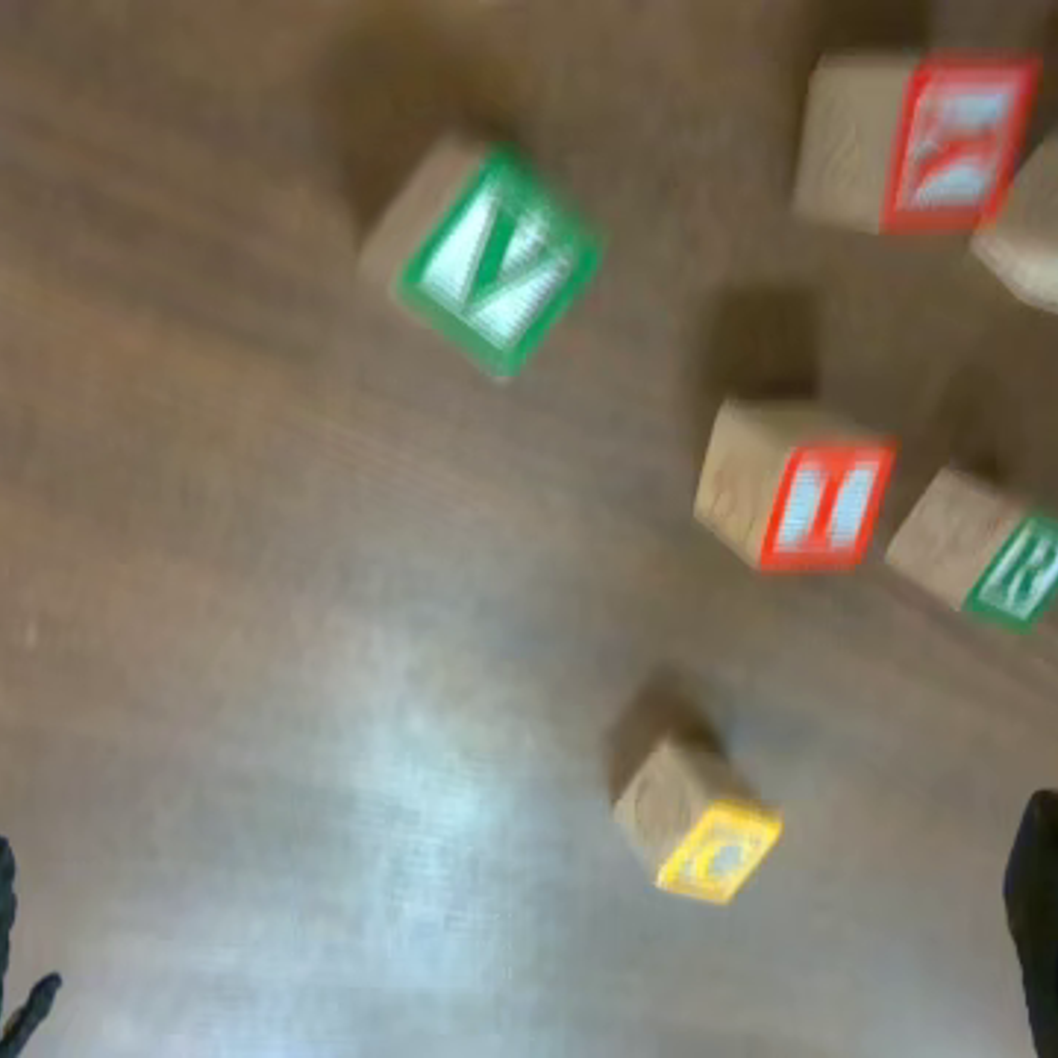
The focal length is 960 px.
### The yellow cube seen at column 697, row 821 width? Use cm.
Maybe 4.2 centimeters.

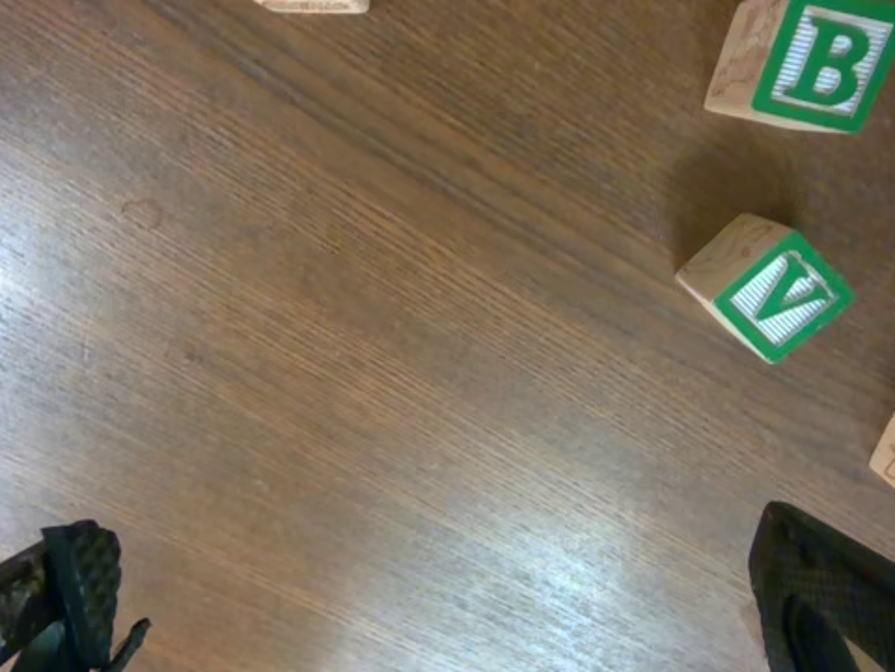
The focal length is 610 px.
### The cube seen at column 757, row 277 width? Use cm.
Maybe 4.0 centimeters.

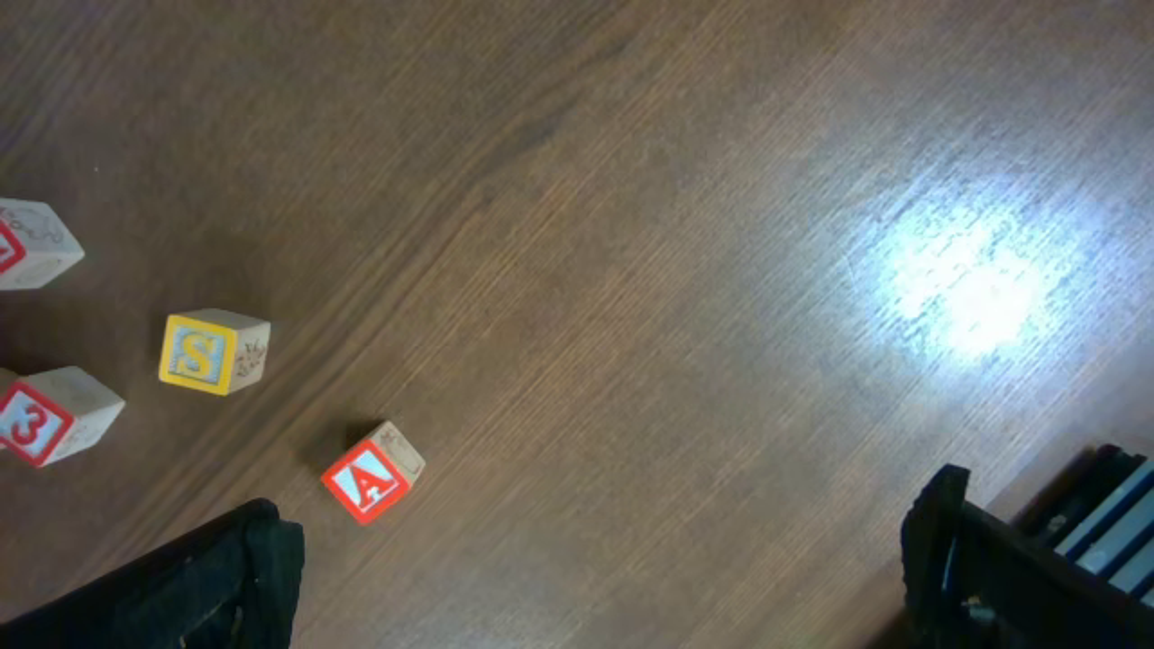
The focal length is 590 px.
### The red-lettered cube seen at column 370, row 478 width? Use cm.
Maybe 3.9 centimeters.

